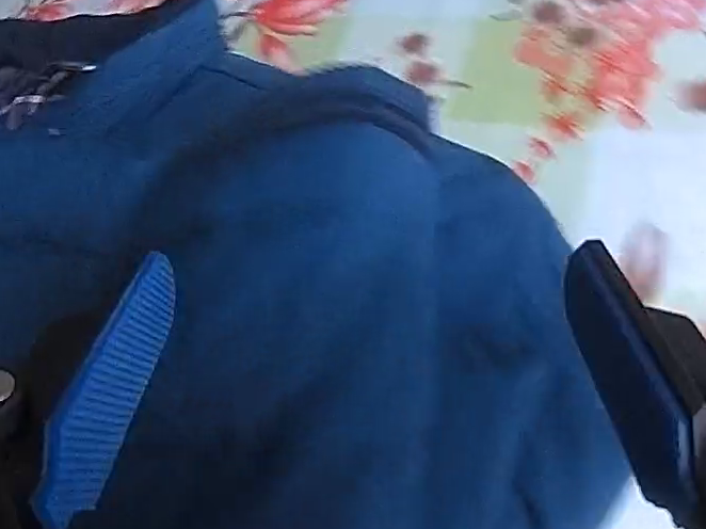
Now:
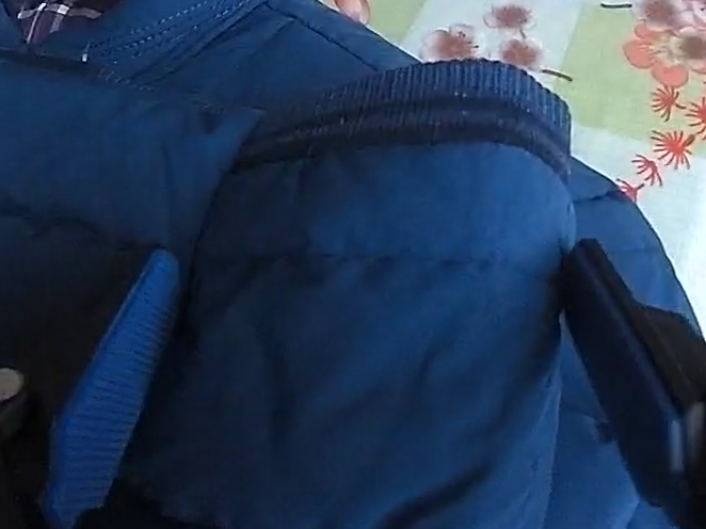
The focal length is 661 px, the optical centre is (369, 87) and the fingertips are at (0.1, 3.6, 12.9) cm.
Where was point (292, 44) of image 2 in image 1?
[219, 95]
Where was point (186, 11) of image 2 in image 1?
[134, 81]
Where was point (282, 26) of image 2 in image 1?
[213, 80]
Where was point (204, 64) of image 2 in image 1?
[151, 120]
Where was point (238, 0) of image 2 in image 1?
[178, 66]
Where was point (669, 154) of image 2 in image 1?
[560, 132]
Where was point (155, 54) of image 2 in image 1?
[112, 120]
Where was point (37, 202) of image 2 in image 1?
[14, 233]
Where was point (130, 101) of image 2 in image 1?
[79, 145]
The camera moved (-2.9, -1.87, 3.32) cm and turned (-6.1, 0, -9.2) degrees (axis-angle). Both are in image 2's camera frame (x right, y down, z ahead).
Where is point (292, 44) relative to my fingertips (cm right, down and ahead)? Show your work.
Same point in image 1: (219, 95)
Lens distortion: small
Corrected for the turn = (219, 95) rotated by (6.1, 0, 9.2) degrees = (224, 0)
Parallax in x = 224 − 292 = -68 px
Pixels from centre = 224 − 369 = -145 px
Depth = (focal length × move right − pixels from centre × move ahead) ÷ parallax = (661 × (-2.9) − (-145) × 3.32) ÷ (-68) = (-1916.9 − (-481.4)) ÷ (-68) = -1435.5 ÷ (-68) = 21.1 cm
Right of the camera = (x − centre x) × depth ÷ focal length = (292 − 369) × 21.1 ÷ 661 = -2.5 cm
Down from the camera = (y − centre y) × depth ÷ focal length = (44 − 87) × 21.1 ÷ 661 = -1.4 cm
Offset = (right, down, depth) − fingertips = (-2.5, -1.4, 21.1) − (0.1, 3.6, 12.9) = (-2.6, -5.0, 8.2) cm
Between the fingers? no
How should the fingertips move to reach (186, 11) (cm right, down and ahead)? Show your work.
Same point in image 1: (134, 81)
Lens distortion: too large to triangulate
Depth ≈ 22.2 cm
Right of the camera ≈ -6.3 cm
Down from the camera ≈ -2.6 cm
Offset = (right, down, depth) − fingertips = (-6.3, -2.6, 22.2) − (0.1, 3.6, 12.9) = (-6.4, -6.2, 9.3) cm
Between the fingers? no
